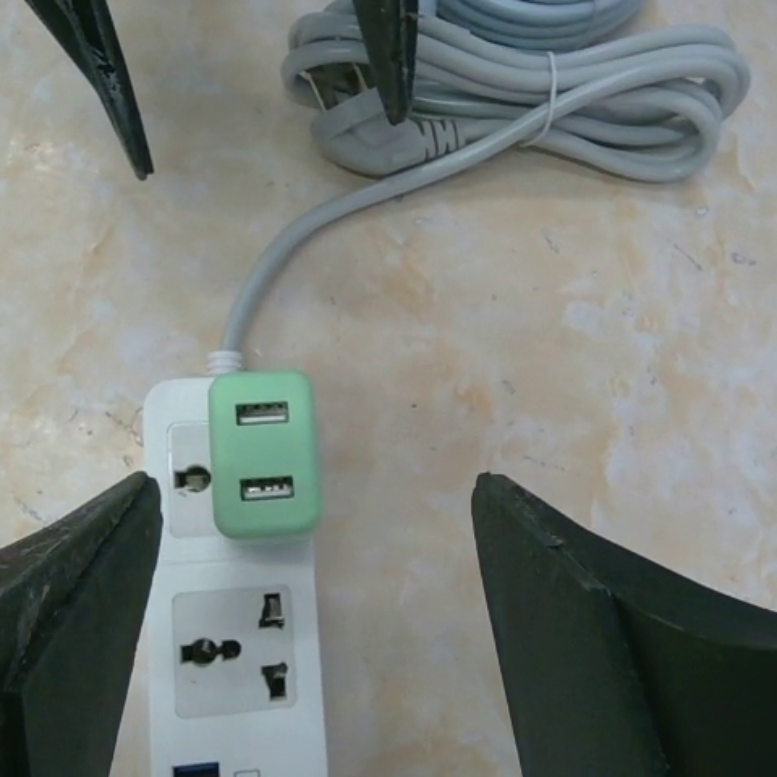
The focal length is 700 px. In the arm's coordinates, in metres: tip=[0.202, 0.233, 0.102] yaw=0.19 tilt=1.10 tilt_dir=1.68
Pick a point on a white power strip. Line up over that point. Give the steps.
White power strip: pixel (235, 688)
Where the gripper would land: (311, 496)
Gap right in the image ≈ -0.016 m
Gap up in the image ≈ -0.050 m
Image right, in the arm's axes = (cos(yaw), sin(yaw)) = (cos(0.19), sin(0.19)) = (0.982, 0.189)
Image up, in the arm's axes = (-sin(yaw), cos(yaw)) = (-0.189, 0.982)
Move = gap right × image right + gap up × image up = -0.016 × (0.982, 0.189) + (-0.050) × (-0.189, 0.982) = (-0.006, -0.052) m
New position = tip + move = (0.202, 0.233) + (-0.006, -0.052) = (0.196, 0.181) m
Distance to move = √((-0.006)² + (-0.052)²) = 0.052 m
Lined up before the move (within 0.02 m)? 0.052 ≥ 0.02, so no
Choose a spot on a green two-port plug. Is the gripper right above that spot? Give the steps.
Green two-port plug: pixel (264, 444)
Where the gripper would land: (311, 496)
Gap right in the image ≈ -0.012 m
Gap up in the image ≈ 0.012 m
Image right, in the arm's axes = (cos(yaw), sin(yaw)) = (cos(0.19), sin(0.19)) = (0.982, 0.189)
Image up, in the arm's axes = (-sin(yaw), cos(yaw)) = (-0.189, 0.982)
Move = gap right × image right + gap up × image up = -0.012 × (0.982, 0.189) + 0.012 × (-0.189, 0.982) = (-0.014, 0.010) m
New position = tip + move = (0.202, 0.233) + (-0.014, 0.010) = (0.188, 0.243) m
Distance to move = √((-0.014)² + 0.010²) = 0.017 m
Lined up (within 0.02 m)? 0.017 < 0.02, so yes
